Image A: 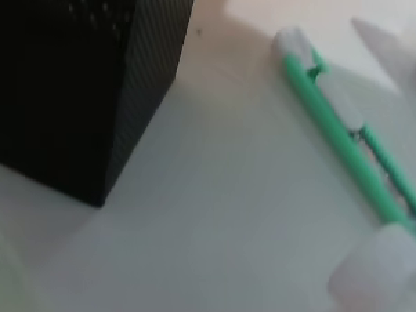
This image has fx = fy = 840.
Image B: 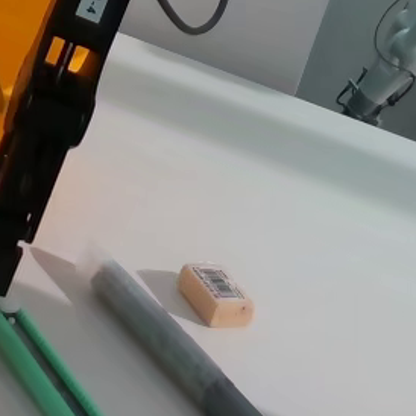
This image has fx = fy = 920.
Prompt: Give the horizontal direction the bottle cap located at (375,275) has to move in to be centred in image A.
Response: left

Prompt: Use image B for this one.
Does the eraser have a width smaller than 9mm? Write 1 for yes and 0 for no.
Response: 0

